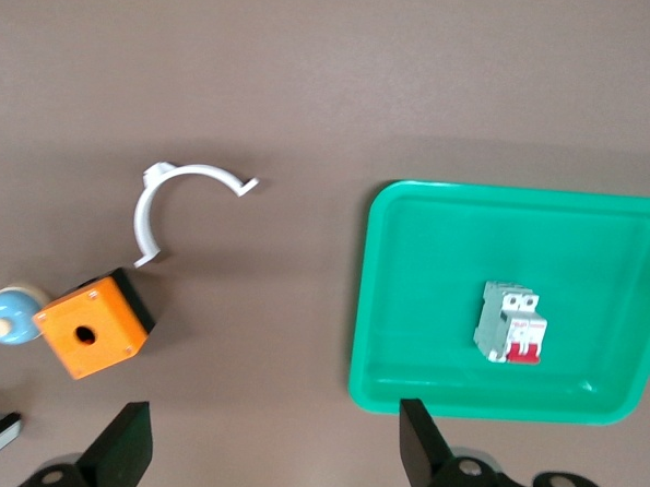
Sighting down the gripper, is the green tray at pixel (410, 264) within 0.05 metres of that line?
no

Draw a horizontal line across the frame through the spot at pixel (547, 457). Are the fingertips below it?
no

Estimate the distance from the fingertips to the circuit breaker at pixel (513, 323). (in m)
0.324 metres

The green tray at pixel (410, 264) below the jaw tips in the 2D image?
no

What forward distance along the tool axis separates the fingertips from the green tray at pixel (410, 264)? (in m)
0.292 metres

